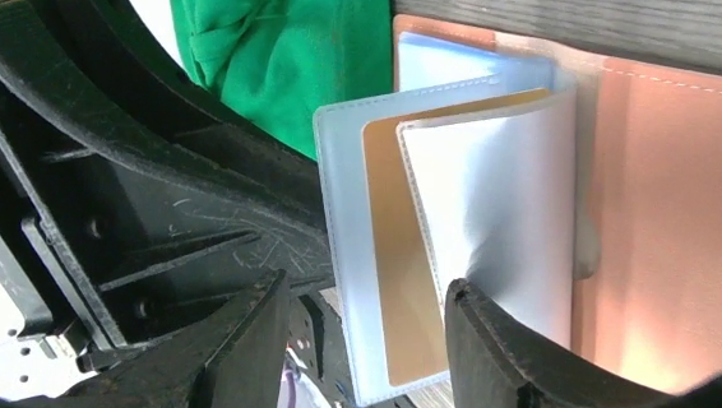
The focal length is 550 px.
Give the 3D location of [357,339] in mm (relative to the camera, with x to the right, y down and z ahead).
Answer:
(-1, 37, 149)

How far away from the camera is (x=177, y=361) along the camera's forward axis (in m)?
0.09

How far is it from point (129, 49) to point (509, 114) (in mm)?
120

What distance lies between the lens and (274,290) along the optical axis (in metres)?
0.13

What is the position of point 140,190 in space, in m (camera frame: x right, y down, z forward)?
(-0.063, -0.004, 0.159)

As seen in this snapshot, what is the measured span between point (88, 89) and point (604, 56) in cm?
13.2

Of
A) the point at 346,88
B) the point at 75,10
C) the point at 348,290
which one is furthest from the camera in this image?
the point at 346,88

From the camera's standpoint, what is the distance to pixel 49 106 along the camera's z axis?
136mm

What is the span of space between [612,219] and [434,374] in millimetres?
66

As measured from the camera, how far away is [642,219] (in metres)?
0.14

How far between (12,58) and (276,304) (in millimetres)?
86

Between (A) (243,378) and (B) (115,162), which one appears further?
(B) (115,162)

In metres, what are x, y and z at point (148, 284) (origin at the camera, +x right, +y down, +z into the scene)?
(-0.066, 0.025, 0.173)

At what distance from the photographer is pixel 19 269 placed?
0.16 metres

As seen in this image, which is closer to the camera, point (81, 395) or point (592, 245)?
point (81, 395)

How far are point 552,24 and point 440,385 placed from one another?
18.1cm

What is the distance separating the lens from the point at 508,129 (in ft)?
0.42

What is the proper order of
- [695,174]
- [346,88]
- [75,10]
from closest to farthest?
1. [695,174]
2. [75,10]
3. [346,88]

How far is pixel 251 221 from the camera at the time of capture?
6.43 inches

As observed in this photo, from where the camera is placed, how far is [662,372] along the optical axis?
0.14m

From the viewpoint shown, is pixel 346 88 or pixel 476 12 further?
pixel 346 88

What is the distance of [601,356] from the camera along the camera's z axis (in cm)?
15.8

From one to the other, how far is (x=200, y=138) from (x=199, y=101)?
13 mm
